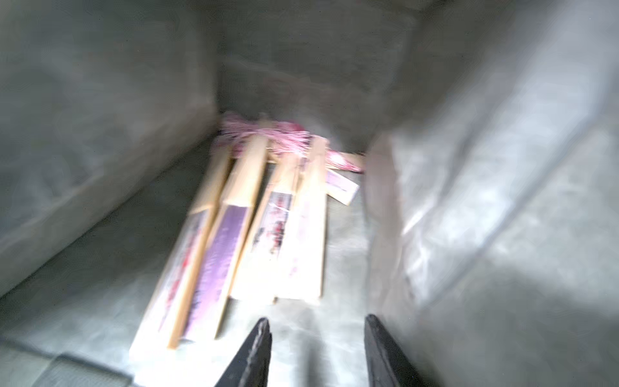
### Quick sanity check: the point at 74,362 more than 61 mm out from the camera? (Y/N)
Y

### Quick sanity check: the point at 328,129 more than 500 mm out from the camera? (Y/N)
N

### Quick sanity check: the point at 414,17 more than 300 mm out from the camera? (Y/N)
N

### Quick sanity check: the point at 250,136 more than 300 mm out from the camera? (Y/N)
N

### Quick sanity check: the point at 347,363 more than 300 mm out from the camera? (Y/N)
N

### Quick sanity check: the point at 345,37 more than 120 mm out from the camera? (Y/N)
Y

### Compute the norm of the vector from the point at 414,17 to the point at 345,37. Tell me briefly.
63 mm

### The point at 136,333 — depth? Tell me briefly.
Maybe 139 mm.

